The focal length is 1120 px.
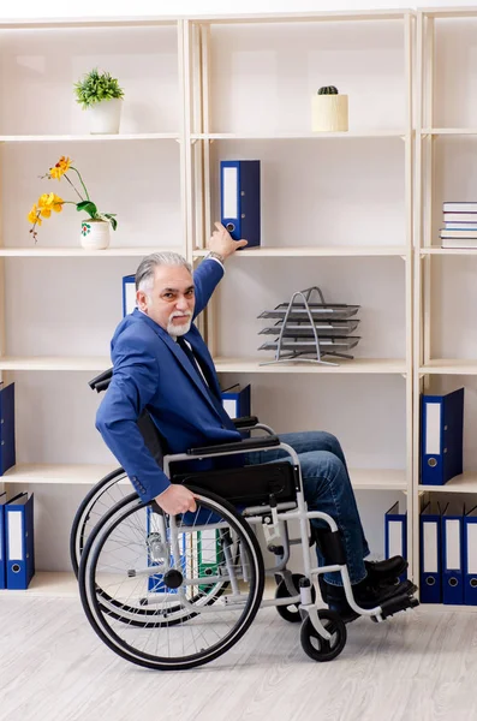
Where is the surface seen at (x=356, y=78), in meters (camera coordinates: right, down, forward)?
(0.41, -0.97, 3.87)

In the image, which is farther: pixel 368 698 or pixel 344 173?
pixel 344 173

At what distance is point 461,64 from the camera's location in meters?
3.79

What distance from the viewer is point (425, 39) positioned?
3.77m

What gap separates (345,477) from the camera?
338 cm

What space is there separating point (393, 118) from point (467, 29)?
1.24 feet

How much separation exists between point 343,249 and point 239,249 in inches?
13.6

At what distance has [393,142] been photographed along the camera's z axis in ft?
12.8

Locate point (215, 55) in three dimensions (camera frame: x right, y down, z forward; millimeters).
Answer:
(-80, -1067, 3932)

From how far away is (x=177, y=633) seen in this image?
358cm

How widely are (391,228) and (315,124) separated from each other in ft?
1.58

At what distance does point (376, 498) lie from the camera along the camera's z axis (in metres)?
4.09

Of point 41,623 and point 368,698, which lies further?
point 41,623

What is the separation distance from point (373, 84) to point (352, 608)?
177 centimetres

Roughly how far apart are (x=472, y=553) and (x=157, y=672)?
1169 millimetres

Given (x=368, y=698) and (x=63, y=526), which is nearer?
(x=368, y=698)

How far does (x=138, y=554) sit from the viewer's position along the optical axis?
421 cm

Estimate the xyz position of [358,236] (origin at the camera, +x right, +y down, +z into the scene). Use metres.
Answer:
(0.42, -0.44, 3.96)

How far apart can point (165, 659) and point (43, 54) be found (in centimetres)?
216

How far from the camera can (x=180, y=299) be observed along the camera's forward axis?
332 cm

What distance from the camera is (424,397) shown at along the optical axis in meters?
3.74
